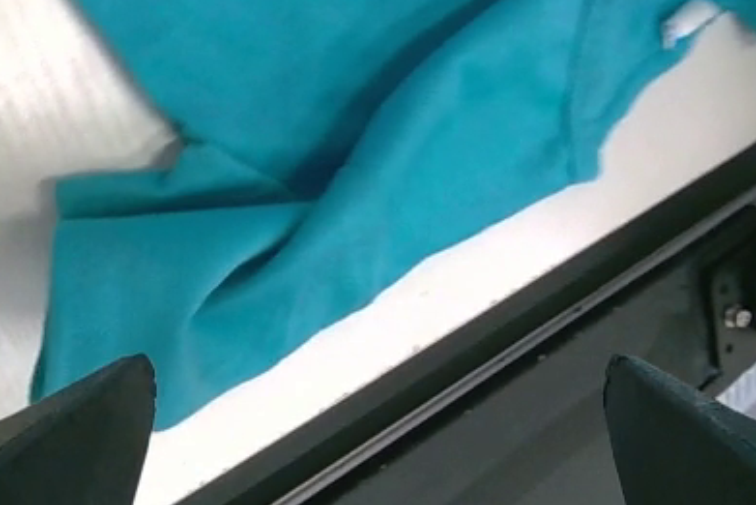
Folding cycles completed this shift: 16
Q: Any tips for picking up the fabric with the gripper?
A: Pinch a raised fold and lift slowly so it doesn't slip or snag.
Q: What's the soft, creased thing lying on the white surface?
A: It's a piece of teal fabric, possibly a garment.
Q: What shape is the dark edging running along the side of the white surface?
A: It's a long, straight strip.
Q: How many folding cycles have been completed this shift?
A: 16 cycles
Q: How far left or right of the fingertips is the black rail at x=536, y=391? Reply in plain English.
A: About 2.9 inches right.
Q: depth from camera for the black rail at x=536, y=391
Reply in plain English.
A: Its depth is about 14.2 inches.
